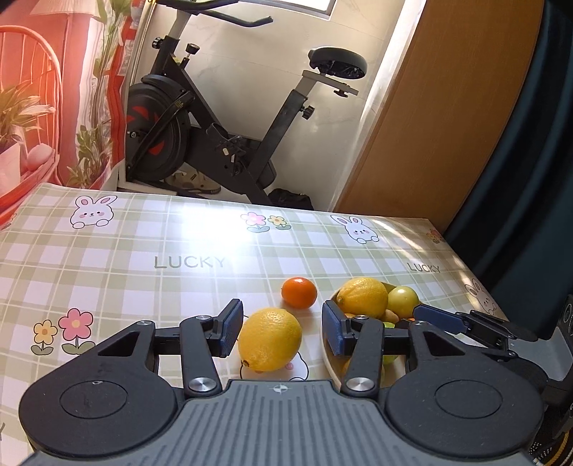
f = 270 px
In the real scene, the spot at (65, 283) and the spot at (155, 186) are separated by 1.002 m, point to point.
By my estimate, the spot at (65, 283) is 0.223 m from the camera.
Looking at the spot at (219, 160) and the spot at (355, 267), the one further back is the spot at (219, 160).
Looking at the spot at (318, 167) and the spot at (321, 249), what sits nearer the lens is the spot at (321, 249).
The camera is separated from the spot at (155, 186) by 1.118 m.
Along the camera's viewing axis, the spot at (360, 25) is 0.794 m out.
The distance separating the spot at (360, 25) and the spot at (321, 249) is roughly 1.018 m.
